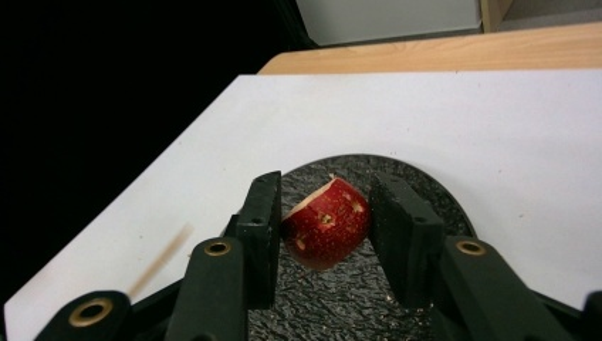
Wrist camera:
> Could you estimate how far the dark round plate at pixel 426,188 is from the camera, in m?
Somewhere near 0.214 m.
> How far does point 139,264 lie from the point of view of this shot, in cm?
Roughly 35.3 cm.
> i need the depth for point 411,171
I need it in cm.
Point 411,171 sits about 22.8 cm away.
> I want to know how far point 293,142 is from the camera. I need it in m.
Maybe 0.363 m.
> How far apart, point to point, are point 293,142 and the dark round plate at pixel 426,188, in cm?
Best guess: 18.4 cm.
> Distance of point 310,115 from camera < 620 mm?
yes
